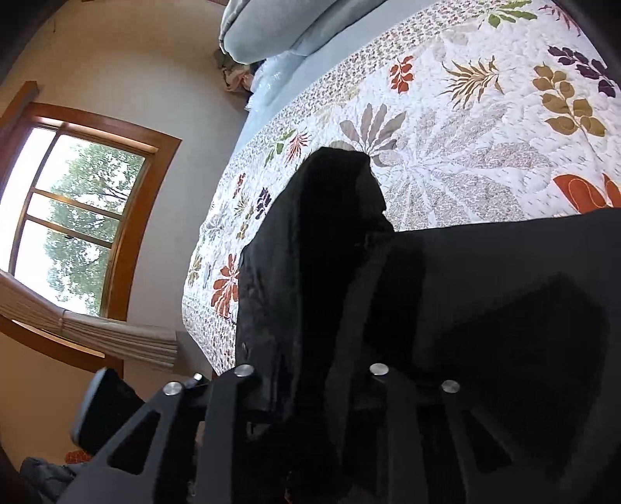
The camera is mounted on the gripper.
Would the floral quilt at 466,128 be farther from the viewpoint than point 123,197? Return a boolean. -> false
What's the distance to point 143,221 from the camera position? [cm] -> 126.5 cm
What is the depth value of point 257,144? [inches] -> 28.5 in
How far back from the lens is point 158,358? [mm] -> 1095 mm
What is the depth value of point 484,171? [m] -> 0.134 m
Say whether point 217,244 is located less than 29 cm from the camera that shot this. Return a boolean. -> false
